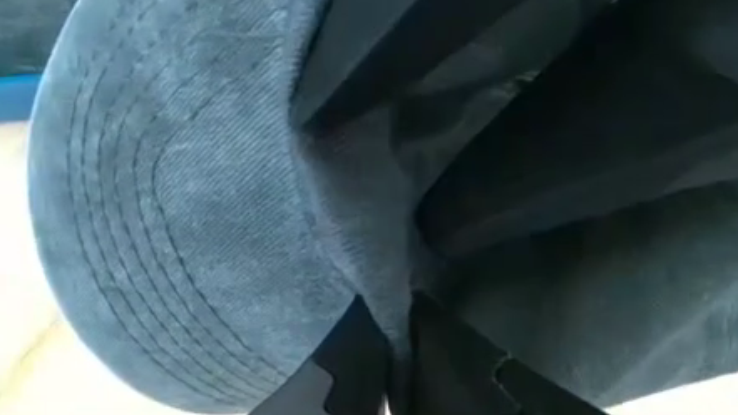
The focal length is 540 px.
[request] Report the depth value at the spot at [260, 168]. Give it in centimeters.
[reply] 10.5cm
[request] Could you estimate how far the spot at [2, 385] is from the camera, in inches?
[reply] 9.1in
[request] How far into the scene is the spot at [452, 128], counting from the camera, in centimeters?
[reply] 9.6cm
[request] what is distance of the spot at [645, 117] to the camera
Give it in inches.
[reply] 3.1in
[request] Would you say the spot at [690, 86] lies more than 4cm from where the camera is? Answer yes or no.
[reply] yes
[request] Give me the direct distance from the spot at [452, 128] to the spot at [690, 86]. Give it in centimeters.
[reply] 3.6cm
